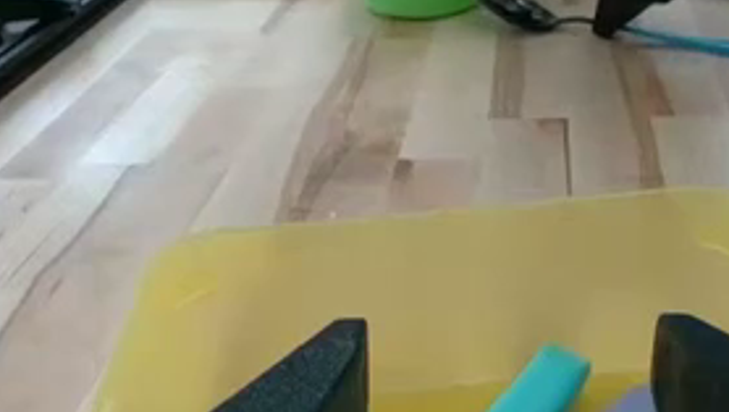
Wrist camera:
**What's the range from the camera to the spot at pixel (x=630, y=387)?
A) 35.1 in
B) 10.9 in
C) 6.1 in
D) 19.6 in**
B)

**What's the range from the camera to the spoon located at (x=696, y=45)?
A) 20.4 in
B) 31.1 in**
A)

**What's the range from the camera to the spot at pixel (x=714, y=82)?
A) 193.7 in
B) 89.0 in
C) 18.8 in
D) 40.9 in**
C)

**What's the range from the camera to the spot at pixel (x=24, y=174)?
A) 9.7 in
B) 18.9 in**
B)

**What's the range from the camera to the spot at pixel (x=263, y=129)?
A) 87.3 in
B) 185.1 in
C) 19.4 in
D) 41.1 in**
C)

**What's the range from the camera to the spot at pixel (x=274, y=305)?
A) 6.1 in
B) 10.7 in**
B)

